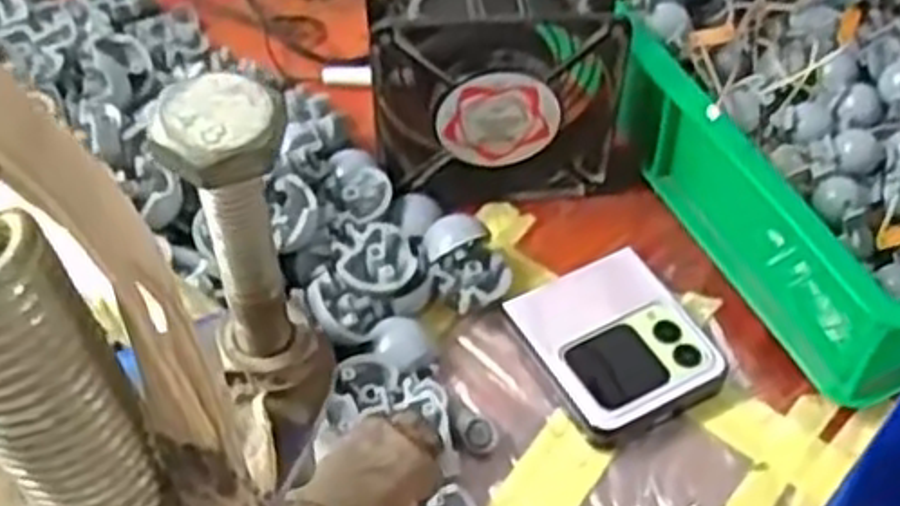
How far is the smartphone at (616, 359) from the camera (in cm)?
52.4
